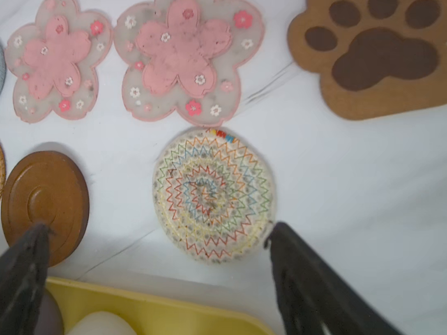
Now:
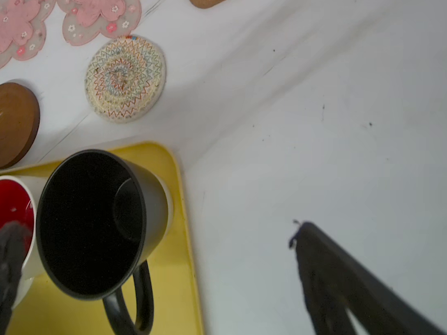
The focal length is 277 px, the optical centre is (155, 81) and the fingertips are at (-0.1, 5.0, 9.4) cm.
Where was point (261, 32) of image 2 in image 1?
out of view
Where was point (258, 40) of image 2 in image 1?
[443, 204]
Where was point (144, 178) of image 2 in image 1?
out of view
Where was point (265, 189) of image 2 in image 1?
out of view
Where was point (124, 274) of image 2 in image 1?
out of view
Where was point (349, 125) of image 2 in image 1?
out of view
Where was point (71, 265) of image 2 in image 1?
out of view
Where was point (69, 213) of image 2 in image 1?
out of view
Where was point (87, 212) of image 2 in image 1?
out of view
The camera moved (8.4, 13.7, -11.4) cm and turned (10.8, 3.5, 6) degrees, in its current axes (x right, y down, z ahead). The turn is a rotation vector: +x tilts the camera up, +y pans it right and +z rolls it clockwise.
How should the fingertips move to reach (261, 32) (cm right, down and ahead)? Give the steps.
Same point in image 1: out of view, so can't triangulate
Depth ≈ 30.0 cm
Right of the camera ≈ 11.5 cm
Down from the camera ≈ -5.0 cm
From the fingertips = (right, down, depth) - fingertips = (11.5, -5.0, 30.0) - (-0.1, 5.0, 9.4) = (11.6, -10.0, 20.6) cm
Between the fingers? no
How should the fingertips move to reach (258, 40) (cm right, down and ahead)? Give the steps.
Same point in image 1: (443, 204)
Lens distortion: small
Without the rotation = (443, 204) rotated by (-10.8, -3.5, -6) degrees = (449, 230)
Shift in x = 449 - 258 = 191 px
Pixels from centre = 449 - 155 = 294 px
Depth = (focal length * move right - pixels from centre * move ahead) / shift = (277 * 8.4 - 294 * (-11.4)) / 191 = (2326.8 - (-3351.6)) / 191 = 5678.4 / 191 = 29.7 cm
Right of the camera ≈ 11.0 cm
Down from the camera ≈ -4.1 cm
From the fingertips = (right, down, depth) - fingertips = (11.0, -4.1, 29.7) - (-0.1, 5.0, 9.4) = (11.1, -9.1, 20.3) cm
Between the fingers? no
